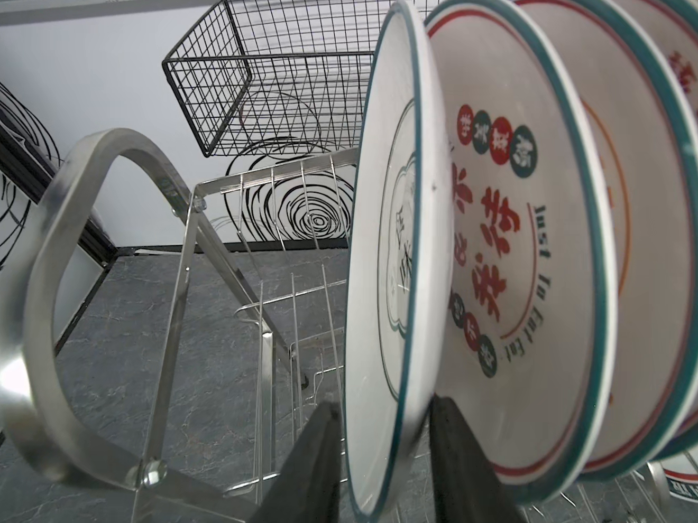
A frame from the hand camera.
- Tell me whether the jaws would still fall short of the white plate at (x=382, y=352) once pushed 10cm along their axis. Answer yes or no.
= no
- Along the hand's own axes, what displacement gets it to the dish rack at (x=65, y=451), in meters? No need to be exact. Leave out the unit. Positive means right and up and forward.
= (-0.11, -0.04, 0.01)
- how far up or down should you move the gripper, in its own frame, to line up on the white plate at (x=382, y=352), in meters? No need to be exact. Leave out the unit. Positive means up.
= -0.04
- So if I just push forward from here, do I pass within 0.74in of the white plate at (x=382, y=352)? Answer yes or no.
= no
